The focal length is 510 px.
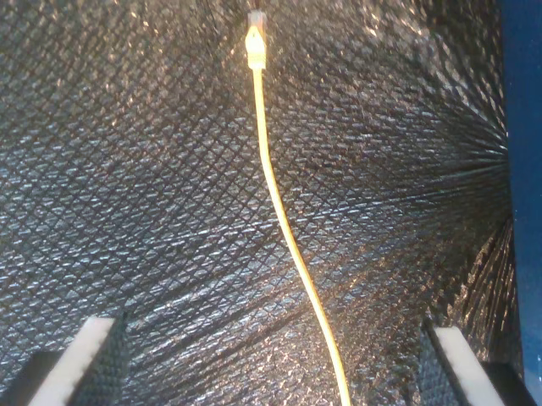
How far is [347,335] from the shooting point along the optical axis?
0.38 meters

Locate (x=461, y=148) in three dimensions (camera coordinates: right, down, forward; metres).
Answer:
(0.135, -0.039, 0.380)

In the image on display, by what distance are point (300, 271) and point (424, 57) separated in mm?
177

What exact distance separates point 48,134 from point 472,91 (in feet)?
0.99

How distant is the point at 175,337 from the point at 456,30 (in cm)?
29.7

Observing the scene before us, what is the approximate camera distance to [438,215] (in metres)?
0.38

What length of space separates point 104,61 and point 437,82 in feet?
0.77

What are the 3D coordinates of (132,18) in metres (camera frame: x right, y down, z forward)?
(-0.098, -0.124, 0.352)

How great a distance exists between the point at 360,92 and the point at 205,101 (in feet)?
0.36

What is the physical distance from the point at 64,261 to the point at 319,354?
19.3 cm

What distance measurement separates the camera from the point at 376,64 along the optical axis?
14.50 inches

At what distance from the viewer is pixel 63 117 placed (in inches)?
14.02

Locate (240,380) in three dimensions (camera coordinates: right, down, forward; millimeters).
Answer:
(-26, 129, 374)

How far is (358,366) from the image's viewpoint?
37.6cm

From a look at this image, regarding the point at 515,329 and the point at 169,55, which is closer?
the point at 169,55

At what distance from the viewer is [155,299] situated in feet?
1.21

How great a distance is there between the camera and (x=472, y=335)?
379mm

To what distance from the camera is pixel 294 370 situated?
1.234 feet

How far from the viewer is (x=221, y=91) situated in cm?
36.3

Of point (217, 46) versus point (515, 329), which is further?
point (515, 329)
